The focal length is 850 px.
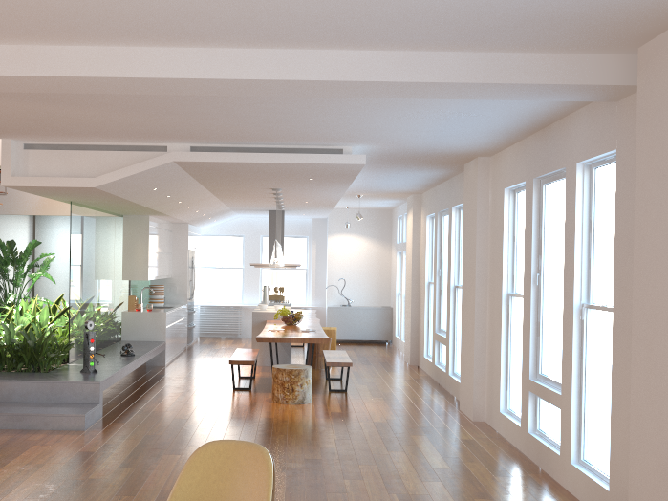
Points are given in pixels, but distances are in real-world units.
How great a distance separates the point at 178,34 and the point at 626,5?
223 centimetres

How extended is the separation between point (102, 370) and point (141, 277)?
3590 millimetres

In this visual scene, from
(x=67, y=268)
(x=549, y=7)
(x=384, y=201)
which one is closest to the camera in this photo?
(x=549, y=7)

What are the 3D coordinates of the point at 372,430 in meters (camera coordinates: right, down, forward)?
(0.36, 1.72, 8.10)

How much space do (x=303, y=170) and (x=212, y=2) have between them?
15.3 feet

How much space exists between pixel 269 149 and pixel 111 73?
3.40m

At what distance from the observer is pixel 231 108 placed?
6151mm

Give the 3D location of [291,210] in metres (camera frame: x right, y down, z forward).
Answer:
(-0.76, -0.71, 15.26)

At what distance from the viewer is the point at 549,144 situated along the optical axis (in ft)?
22.1

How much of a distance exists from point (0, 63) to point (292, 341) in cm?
590

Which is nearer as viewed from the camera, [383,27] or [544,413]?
[383,27]

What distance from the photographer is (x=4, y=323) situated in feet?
32.5

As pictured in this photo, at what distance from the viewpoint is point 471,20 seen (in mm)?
4231

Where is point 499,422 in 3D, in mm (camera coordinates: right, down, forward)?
(1575, 1639, 8150)

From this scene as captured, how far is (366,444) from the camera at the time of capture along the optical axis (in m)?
7.49

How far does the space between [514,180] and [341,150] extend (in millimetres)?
1629

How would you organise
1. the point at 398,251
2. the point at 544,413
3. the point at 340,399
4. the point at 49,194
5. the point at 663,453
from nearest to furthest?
the point at 663,453 → the point at 544,413 → the point at 49,194 → the point at 340,399 → the point at 398,251

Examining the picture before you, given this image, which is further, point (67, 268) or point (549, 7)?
point (67, 268)

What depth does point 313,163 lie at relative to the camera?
26.2 ft

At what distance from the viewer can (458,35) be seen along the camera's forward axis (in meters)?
4.51

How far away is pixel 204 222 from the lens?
630 inches

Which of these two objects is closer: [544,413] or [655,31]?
[655,31]

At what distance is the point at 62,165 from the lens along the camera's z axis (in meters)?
7.97
